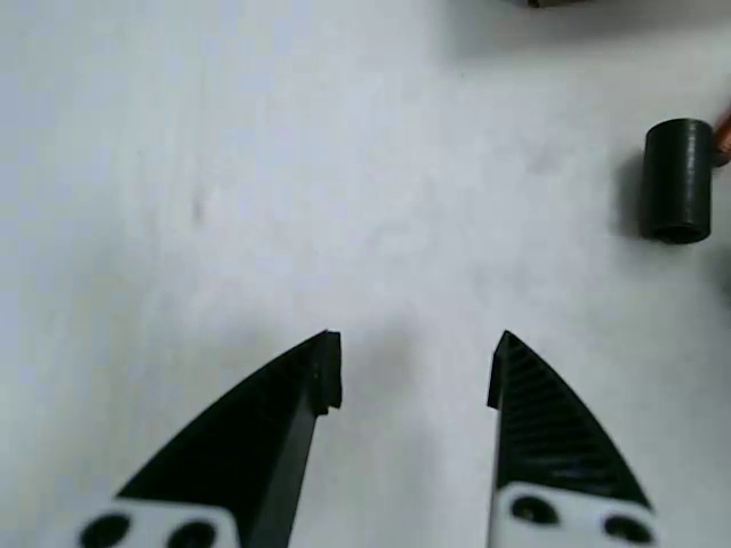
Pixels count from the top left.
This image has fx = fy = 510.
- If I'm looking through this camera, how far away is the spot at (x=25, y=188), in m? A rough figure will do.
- Approx. 0.21m.
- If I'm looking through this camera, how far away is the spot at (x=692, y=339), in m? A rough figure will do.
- Approx. 0.15m.
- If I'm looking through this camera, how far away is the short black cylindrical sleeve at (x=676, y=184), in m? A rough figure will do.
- Approx. 0.15m.
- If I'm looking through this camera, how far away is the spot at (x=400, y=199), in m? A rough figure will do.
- Approx. 0.18m.
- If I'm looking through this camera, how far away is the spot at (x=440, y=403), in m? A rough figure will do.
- Approx. 0.15m.
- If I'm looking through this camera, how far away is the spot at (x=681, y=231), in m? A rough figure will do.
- Approx. 0.15m.
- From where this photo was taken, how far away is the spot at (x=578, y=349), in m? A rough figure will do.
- Approx. 0.15m.
